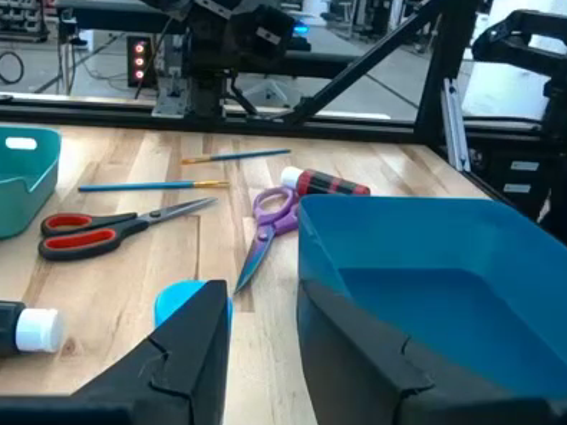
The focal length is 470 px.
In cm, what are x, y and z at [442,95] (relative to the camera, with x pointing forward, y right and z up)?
(75.4, 24.2, 18.0)

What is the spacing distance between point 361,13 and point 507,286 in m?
5.101

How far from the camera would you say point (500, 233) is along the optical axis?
0.421 m

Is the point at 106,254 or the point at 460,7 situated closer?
the point at 106,254

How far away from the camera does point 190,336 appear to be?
0.073m

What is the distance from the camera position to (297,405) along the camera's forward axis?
27.9 centimetres

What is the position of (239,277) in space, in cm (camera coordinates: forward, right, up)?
(37.9, -3.7, -5.3)

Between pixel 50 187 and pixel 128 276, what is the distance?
17.0cm

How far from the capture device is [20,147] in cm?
48.5

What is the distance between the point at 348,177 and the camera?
0.625 metres

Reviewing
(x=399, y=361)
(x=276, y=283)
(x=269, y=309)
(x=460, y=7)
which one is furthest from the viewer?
(x=460, y=7)

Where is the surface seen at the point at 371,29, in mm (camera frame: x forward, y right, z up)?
(5053, 901, 1926)

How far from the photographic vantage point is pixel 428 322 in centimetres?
36.9

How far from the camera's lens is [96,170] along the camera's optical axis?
547 mm

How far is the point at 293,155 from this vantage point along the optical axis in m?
0.671

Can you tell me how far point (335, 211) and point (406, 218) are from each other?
0.065 metres

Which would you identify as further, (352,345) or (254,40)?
(254,40)

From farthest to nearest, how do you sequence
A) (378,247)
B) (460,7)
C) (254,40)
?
1. (460,7)
2. (254,40)
3. (378,247)

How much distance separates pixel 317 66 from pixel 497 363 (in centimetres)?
95.3

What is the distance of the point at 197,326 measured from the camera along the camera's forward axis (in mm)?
77

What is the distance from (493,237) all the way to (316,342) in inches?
14.81

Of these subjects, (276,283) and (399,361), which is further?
(276,283)

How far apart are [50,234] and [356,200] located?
0.880 ft
